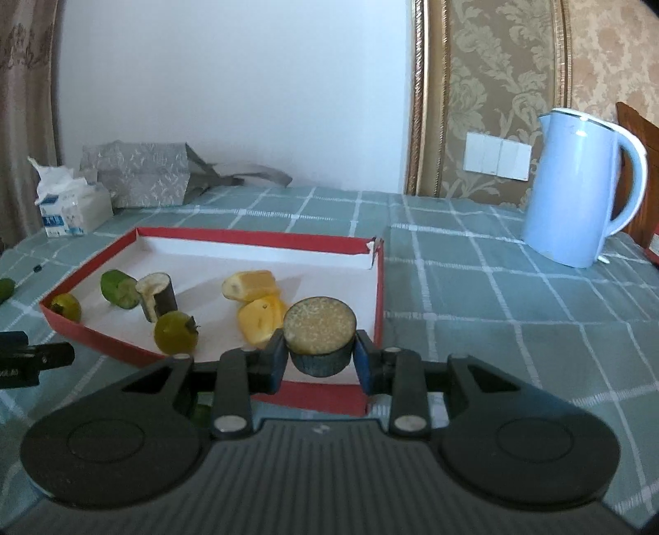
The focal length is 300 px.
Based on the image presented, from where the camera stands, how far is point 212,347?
23.4cm

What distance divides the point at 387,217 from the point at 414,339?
278 mm

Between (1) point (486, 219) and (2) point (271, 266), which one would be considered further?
(1) point (486, 219)

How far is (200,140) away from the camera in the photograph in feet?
2.55

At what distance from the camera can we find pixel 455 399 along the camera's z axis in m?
0.07

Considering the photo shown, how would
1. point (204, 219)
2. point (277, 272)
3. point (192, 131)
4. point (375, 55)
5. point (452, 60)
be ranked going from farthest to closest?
point (192, 131) → point (375, 55) → point (452, 60) → point (204, 219) → point (277, 272)

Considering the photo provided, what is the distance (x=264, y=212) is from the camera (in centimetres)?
49.1

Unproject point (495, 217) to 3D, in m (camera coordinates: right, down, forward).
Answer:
(0.331, -0.082, 0.507)

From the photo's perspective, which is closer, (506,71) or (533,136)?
(506,71)

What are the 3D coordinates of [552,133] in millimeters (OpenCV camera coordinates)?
(363, -200, 345)

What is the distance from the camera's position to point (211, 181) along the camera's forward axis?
0.62 m

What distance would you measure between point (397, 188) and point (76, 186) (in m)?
0.72

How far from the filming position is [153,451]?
0.04 m

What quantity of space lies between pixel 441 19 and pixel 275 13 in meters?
0.41

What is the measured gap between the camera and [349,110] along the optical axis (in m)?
0.69

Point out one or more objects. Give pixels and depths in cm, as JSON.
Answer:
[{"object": "round eggplant slice", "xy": [320, 333], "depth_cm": 13.0}, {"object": "whole blue kettle", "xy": [577, 189], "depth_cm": 33.0}]

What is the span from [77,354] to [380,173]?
73.4 cm

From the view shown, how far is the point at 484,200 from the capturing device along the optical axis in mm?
655
